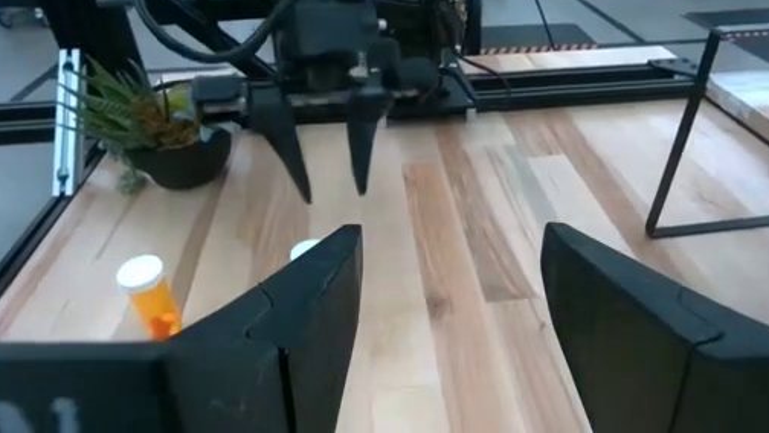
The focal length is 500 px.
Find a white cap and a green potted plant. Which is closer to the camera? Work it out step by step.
White cap: at (142, 272), depth ≈ 30.8 cm
Green potted plant: at (135, 115), depth ≈ 41.5 cm
Depths: 30.8 < 41.5
Answer: white cap
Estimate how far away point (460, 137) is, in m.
0.557
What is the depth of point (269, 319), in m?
0.065
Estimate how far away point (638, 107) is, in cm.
61.4
